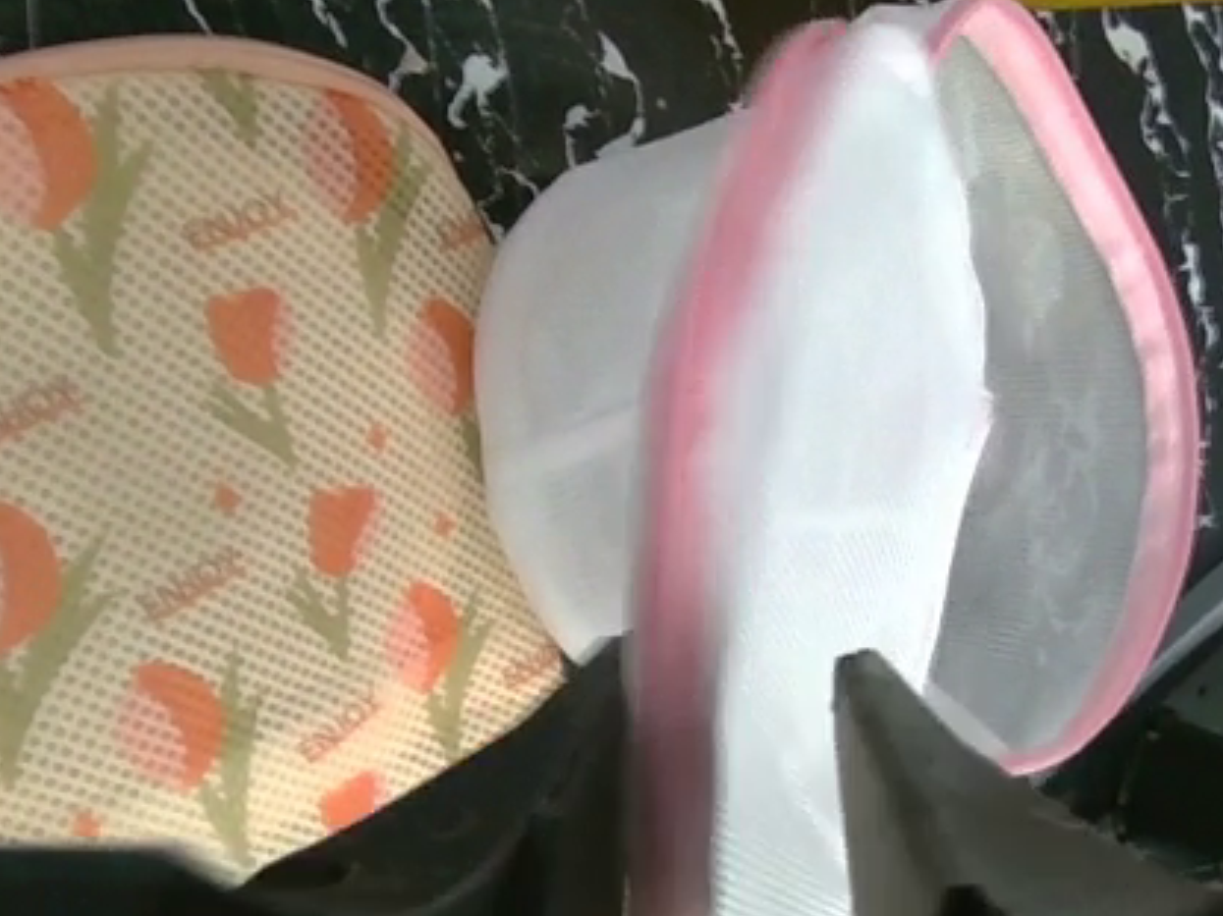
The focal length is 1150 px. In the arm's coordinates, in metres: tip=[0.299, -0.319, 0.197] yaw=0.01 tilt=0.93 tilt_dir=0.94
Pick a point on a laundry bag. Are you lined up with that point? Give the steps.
Laundry bag: at (157, 572)
Where the gripper would land if it went straight down: (335, 509)
Error right in the image: about -0.039 m
Error up in the image: about -0.010 m
Image right, in the arm's axes = (cos(yaw), sin(yaw)) = (cos(0.01), sin(0.01)) = (1.000, 0.010)
Image up, in the arm's axes = (-sin(yaw), cos(yaw)) = (-0.010, 1.000)
Move = error right * image right + error up * image up = -0.039 * (1.000, 0.010) + (-0.010) * (-0.010, 1.000) = (-0.039, -0.010) m
Goal = tip + move = (0.299, -0.319) + (-0.039, -0.010) = (0.260, -0.329) m
Distance to move = sqrt((-0.039)^2 + (-0.010)^2) = 0.040 m
Lined up (within 0.02 m)? 0.040 >= 0.02, so no
